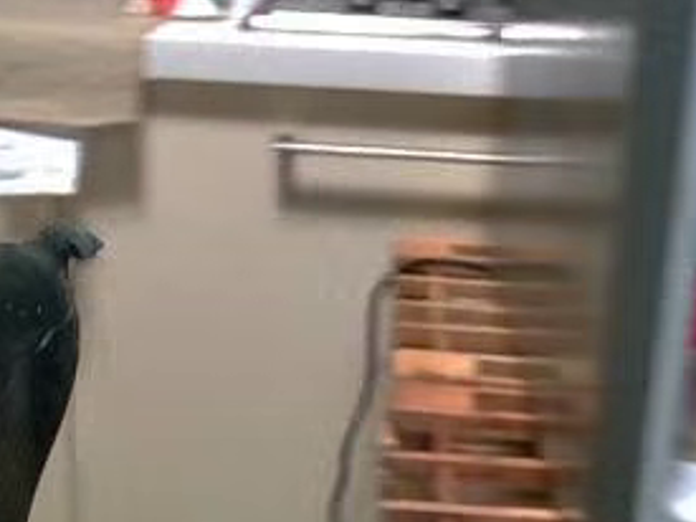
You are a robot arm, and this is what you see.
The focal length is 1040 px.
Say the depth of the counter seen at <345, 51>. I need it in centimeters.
78.4 cm
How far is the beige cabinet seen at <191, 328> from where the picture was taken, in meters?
0.879 m
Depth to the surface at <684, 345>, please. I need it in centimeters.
41.7 cm
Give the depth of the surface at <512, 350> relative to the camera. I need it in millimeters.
685 mm
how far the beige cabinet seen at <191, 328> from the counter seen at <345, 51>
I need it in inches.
10.7 in
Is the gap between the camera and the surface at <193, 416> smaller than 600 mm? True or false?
False
